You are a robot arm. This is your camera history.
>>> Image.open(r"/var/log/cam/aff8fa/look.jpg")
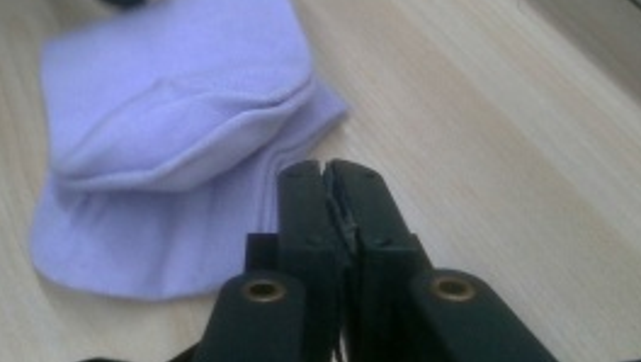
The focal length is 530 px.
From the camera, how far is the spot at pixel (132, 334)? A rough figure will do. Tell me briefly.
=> Around 14 centimetres.
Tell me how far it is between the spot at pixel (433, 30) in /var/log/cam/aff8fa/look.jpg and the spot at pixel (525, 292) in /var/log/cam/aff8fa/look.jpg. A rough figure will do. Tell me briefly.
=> 10 centimetres
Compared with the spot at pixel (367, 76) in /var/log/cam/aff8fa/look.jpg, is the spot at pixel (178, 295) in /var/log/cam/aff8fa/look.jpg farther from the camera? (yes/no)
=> no
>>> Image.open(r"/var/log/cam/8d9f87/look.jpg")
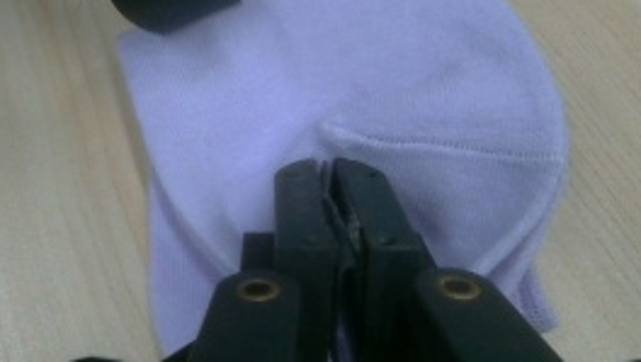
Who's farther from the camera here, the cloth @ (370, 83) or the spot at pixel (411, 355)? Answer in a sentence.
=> The cloth @ (370, 83), it's more distant.
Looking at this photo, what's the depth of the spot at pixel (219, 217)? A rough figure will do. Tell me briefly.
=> Roughly 10 centimetres from the viewpoint.
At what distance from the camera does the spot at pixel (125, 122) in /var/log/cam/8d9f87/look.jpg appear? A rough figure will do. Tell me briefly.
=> Roughly 13 centimetres from the viewpoint.
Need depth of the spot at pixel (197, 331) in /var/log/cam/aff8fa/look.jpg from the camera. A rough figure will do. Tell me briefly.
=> Somewhere near 14 centimetres.
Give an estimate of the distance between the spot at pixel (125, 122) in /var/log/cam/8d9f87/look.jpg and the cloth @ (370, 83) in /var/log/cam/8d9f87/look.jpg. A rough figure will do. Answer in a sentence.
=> My estimate is 6 centimetres.
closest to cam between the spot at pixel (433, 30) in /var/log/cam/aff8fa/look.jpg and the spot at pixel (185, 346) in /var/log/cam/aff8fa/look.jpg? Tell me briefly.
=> Should be the spot at pixel (185, 346) in /var/log/cam/aff8fa/look.jpg.
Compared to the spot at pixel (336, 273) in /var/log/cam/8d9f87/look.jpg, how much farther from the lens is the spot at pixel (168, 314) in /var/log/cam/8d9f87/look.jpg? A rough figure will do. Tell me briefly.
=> 3 centimetres behind.
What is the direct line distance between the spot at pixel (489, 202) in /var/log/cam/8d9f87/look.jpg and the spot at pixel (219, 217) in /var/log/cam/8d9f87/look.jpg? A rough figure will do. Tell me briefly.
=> About 5 centimetres apart.
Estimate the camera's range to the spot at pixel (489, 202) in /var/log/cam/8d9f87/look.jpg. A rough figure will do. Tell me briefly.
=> Roughly 10 centimetres from the viewpoint.
